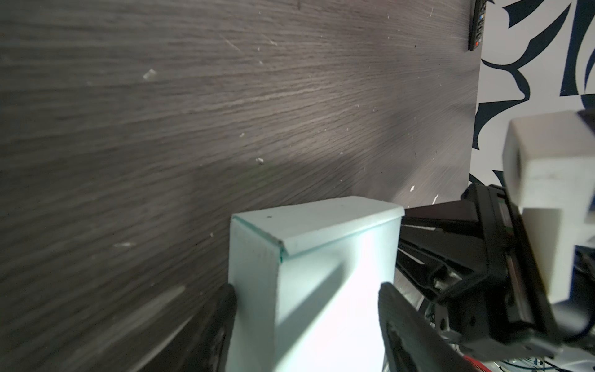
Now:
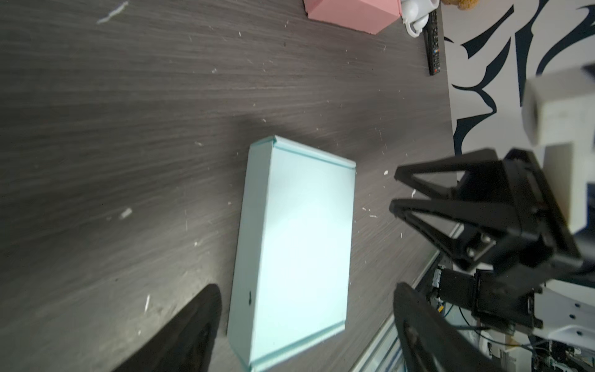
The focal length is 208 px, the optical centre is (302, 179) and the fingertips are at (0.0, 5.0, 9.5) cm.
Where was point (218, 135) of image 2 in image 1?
[168, 212]
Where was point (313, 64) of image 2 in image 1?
[342, 43]
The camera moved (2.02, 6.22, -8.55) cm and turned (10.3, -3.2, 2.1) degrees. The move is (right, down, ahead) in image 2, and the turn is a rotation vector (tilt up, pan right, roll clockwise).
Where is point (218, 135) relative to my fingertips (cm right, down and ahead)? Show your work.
Same point in image 1: (168, 212)
Lens distortion: small
With the camera's turn undone = (168, 212) rotated by (-10.3, 3.2, -2.1) degrees = (180, 255)
Parallax in y = 255 - 135 = 120 px
Pixels from centre = 255 - 179 = 76 px
Depth = (focal length · move down - pixels from centre · move ahead) / parallax = (208 · 6.22 - 76 · (-8.55)) / 120 = (1293.76 - (-649.8)) / 120 = 1943.56 / 120 = 16.2 cm
Right of the camera ≈ -6.6 cm
Down from the camera ≈ -3.2 cm
From the fingertips = (right, down, depth) - fingertips = (-6.6, -3.2, 16.2) - (0.0, 5.0, 9.5) = (-6.6, -8.2, 6.7) cm
Between the fingers? no
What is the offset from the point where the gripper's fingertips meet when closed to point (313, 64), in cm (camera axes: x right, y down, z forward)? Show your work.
Same point in image 1: (342, 43)
Lens distortion: small
With the camera's turn undone = (342, 43) rotated by (-10.3, 3.2, -2.1) degrees = (346, 89)
Parallax in x = 346 - 313 = 33 px
Pixels from centre = 346 - 302 = 44 px
Depth = (focal length · move right - pixels from centre · move ahead) / parallax = (208 · 2.02 - 44 · (-8.55)) / 33 = (420.16 - (-376.2)) / 33 = 796.36 / 33 = 24.1 cm
Right of the camera ≈ 1.2 cm
Down from the camera ≈ -12.4 cm
From the fingertips = (right, down, depth) - fingertips = (1.2, -12.4, 24.1) - (0.0, 5.0, 9.5) = (1.2, -17.4, 14.6) cm
Between the fingers? no
